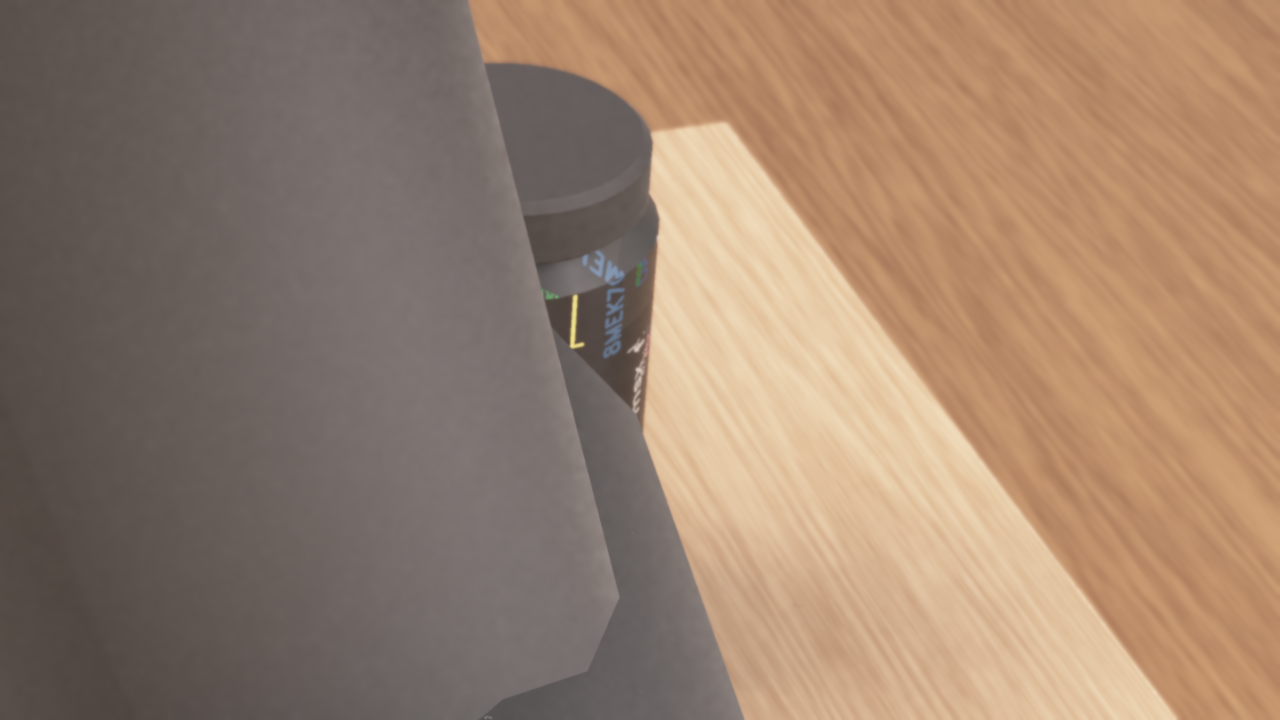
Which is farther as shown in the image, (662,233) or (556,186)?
(662,233)

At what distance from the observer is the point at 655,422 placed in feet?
2.391

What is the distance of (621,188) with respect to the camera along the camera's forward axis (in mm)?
572

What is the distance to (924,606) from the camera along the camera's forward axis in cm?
67.7

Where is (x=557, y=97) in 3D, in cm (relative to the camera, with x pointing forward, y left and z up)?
(59.6, 1.7, 5.3)

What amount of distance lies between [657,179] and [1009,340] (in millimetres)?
1247

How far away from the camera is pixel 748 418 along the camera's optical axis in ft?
2.404

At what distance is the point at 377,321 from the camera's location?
12.24 inches

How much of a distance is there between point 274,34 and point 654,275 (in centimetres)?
31.4

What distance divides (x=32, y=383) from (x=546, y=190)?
0.273 m

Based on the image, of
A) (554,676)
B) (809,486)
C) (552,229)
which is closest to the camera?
(554,676)

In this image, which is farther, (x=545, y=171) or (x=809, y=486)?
(x=809, y=486)

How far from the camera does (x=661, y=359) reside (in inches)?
29.57

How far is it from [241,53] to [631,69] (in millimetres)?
2046

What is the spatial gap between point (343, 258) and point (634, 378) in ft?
0.985

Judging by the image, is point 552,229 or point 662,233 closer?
point 552,229

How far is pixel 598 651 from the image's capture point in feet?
1.201

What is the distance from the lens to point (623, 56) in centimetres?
233.9

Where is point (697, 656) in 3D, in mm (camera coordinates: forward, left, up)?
(390, -8, -39)

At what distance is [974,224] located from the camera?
7.105 feet

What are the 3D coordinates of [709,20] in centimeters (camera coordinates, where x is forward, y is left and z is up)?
(239.7, -5.6, 27.6)

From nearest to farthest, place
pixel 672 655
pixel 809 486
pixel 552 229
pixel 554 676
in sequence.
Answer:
pixel 554 676 → pixel 672 655 → pixel 552 229 → pixel 809 486
